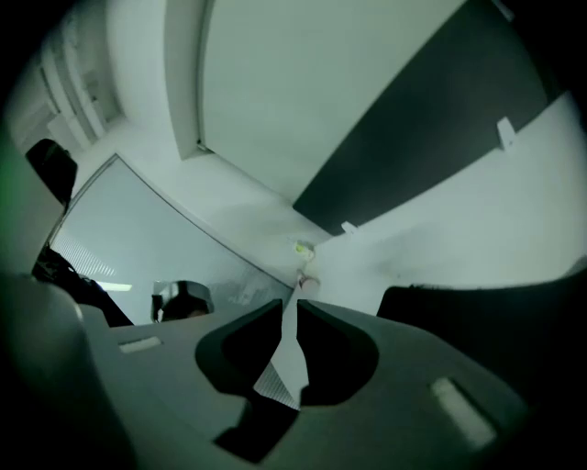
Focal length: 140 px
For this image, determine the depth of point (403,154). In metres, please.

0.239 m from the camera.

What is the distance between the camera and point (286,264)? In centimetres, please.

About 74.4 cm from the camera.

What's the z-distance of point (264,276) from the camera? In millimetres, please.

Depth: 704 mm.

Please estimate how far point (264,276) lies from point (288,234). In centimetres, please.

Best guess: 26.9 cm.

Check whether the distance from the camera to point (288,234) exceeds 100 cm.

No.

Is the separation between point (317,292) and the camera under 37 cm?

No.

